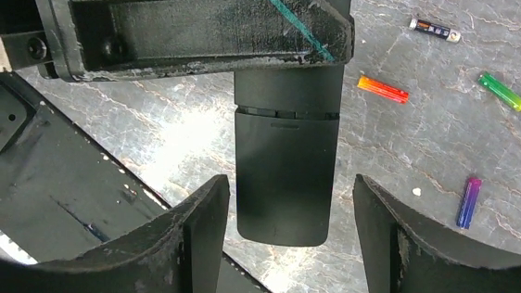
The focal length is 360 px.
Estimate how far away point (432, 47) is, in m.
0.31
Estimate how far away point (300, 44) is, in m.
0.11
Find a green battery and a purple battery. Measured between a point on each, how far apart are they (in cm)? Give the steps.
Green battery: pixel (487, 80), depth ~ 29.6 cm
Purple battery: pixel (473, 188), depth ~ 30.0 cm
Gap across the image ~ 9.0 cm
Depth gap = 30.0 - 29.6 = 0.4 cm
Total distance = sqrt(gap across the image**2 + depth gap**2) = sqrt(9.0**2 + 0.4**2) = 9.0 cm
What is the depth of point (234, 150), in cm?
31.6
